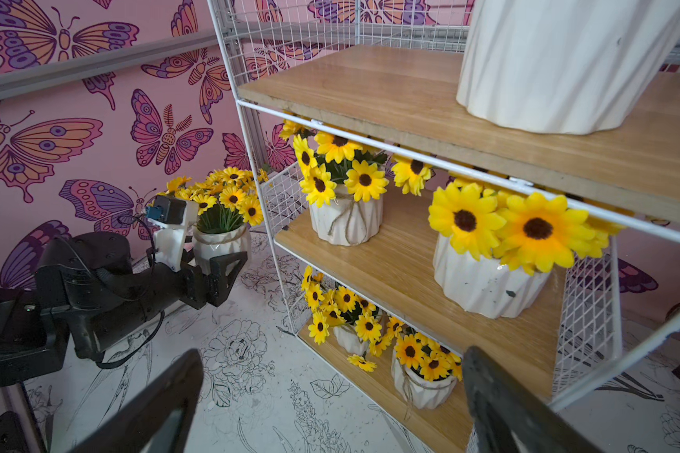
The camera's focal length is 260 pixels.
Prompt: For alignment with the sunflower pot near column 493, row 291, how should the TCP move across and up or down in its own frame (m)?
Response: Right by 0.129 m; down by 0.060 m.

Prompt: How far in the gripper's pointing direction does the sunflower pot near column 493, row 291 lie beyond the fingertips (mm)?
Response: ~102 mm.

